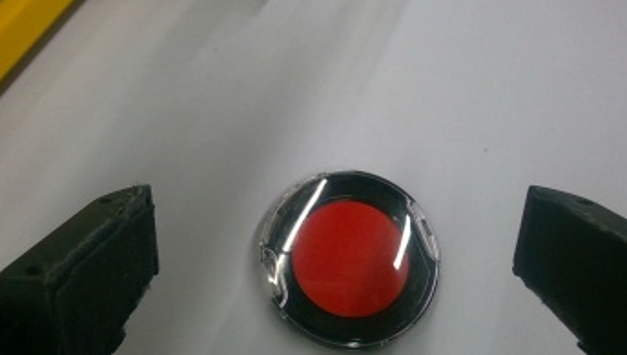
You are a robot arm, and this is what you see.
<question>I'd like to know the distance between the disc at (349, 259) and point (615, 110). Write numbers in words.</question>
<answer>fourteen centimetres</answer>
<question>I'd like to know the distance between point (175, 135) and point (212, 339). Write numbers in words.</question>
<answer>eight centimetres</answer>
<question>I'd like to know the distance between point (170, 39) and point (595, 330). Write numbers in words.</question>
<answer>nineteen centimetres</answer>
